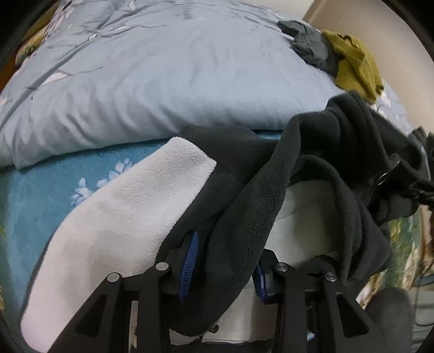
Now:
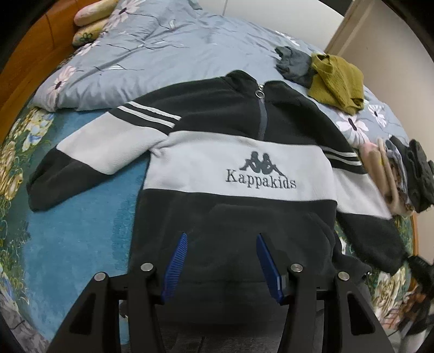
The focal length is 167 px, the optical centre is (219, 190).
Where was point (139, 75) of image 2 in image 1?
[95, 80]
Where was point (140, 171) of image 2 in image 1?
hidden
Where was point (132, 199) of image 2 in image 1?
hidden
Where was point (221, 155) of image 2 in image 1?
hidden
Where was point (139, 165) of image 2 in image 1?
hidden
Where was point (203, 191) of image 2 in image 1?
hidden
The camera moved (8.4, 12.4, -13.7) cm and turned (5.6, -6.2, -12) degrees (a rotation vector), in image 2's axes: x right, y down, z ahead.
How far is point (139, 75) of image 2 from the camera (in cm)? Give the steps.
Same point in image 1: (95, 80)
Lens distortion: too large to triangulate
Depth: about 28.5 cm
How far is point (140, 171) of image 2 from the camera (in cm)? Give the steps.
Same point in image 1: hidden, so can't triangulate
Depth: about 26.4 cm
